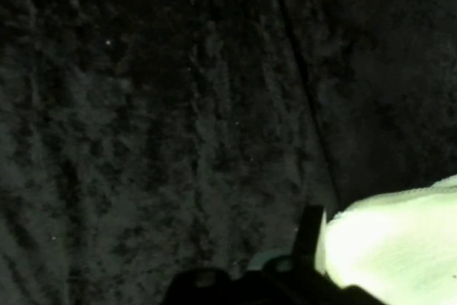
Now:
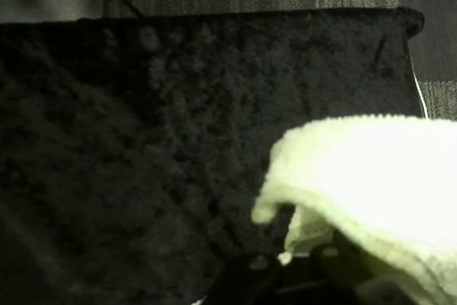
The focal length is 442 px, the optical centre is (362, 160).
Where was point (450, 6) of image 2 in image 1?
out of view
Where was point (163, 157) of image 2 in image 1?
out of view
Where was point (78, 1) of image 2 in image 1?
out of view
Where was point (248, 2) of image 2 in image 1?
out of view
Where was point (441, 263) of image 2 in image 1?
out of view
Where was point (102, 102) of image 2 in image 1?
out of view
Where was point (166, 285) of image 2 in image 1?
out of view
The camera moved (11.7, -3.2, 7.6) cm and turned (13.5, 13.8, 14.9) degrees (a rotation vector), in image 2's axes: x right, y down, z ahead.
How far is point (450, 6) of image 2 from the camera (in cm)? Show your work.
In image 1: out of view, so can't triangulate
Depth by eye ≈ 124.2 cm
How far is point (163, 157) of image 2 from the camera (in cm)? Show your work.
In image 1: out of view, so can't triangulate
Depth by eye ≈ 18.5 cm
